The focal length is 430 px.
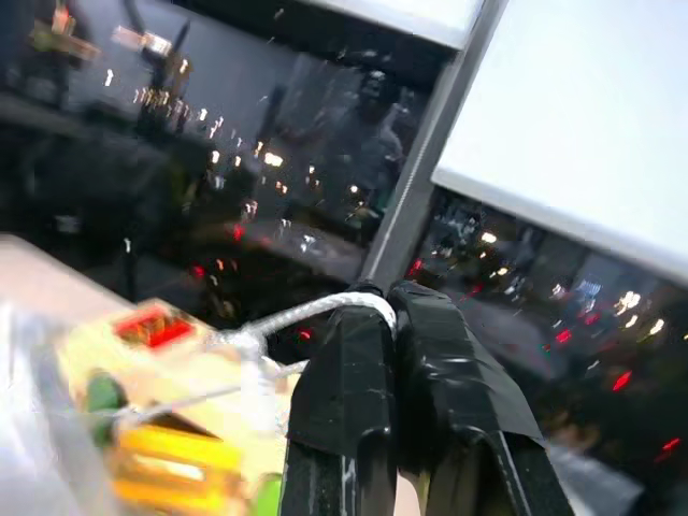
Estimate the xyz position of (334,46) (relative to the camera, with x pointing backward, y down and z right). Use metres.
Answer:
(-0.893, -0.447, -0.009)

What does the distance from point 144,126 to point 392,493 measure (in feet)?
3.70

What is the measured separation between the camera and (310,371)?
6.8cm

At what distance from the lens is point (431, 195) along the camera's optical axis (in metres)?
0.86

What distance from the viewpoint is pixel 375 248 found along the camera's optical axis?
89.3cm

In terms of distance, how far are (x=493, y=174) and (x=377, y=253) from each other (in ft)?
0.90

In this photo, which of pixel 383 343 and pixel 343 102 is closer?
pixel 383 343

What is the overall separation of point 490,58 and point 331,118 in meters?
0.34

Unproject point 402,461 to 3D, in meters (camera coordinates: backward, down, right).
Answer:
(-0.066, 0.032, 0.010)

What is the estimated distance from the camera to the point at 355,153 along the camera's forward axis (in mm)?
918

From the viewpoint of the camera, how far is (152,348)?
1.380ft

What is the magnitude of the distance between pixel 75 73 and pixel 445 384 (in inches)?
49.51

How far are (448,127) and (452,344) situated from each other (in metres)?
0.82

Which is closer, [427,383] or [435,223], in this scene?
[427,383]

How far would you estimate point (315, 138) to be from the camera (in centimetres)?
93.7

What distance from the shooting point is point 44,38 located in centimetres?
101.2

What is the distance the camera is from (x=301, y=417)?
6.1 cm

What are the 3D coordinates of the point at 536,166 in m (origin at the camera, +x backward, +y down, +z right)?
(-0.774, -0.168, 0.363)

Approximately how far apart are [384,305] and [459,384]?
25mm

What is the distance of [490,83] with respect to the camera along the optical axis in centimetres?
77.8

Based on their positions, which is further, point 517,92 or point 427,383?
point 517,92
